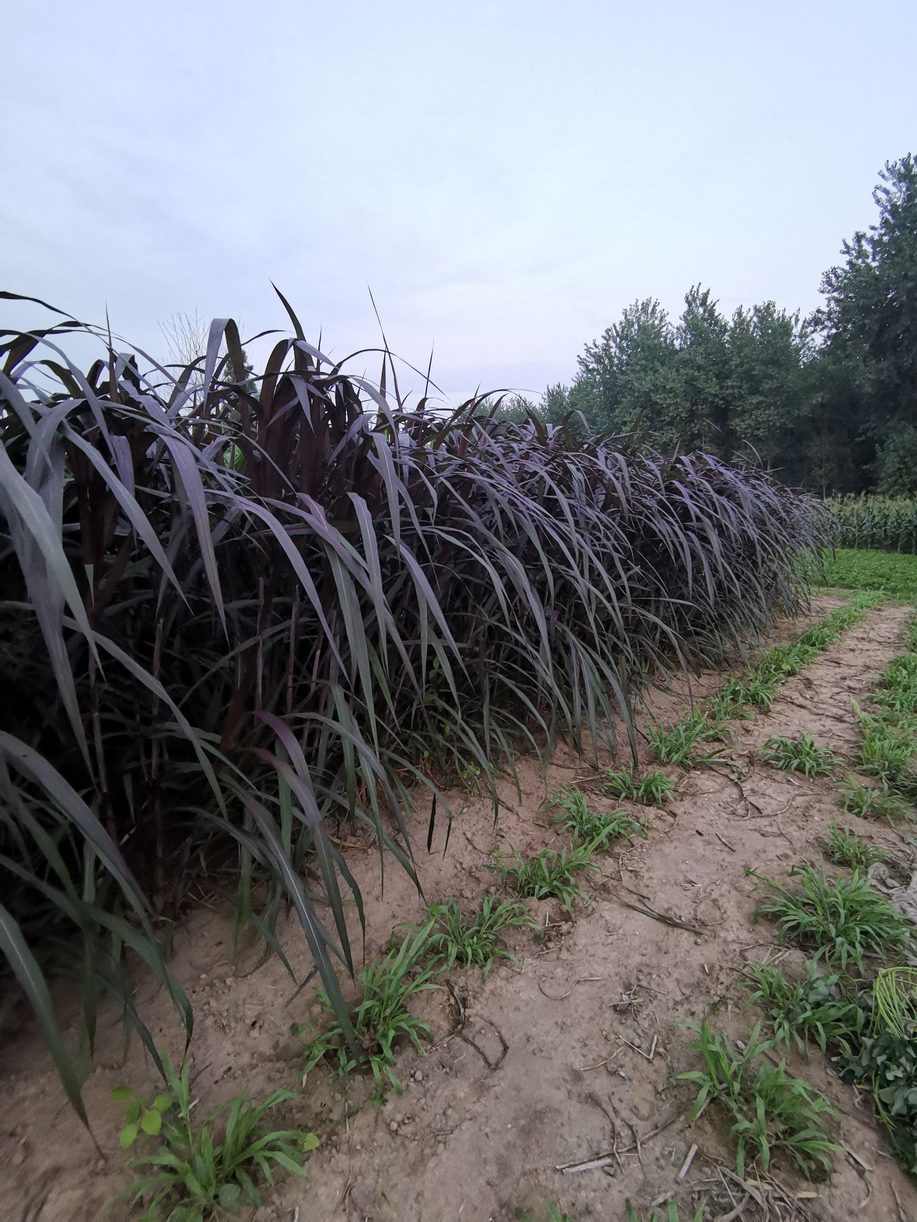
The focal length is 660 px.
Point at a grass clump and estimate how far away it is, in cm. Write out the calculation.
Pixel: (379, 1014)
Opposite edges: (340, 1073), (435, 922)
Size in the image = √((435 − 340)² + (1073 − 922)²) = 178 px
True size ≈ 31.0 cm
Depth = focal length × true size ÷ size in the image = 660 × 31.0 ÷ 178 = 114.9 cm
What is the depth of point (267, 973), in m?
1.24
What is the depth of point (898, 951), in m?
1.25
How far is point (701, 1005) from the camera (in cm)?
118.5
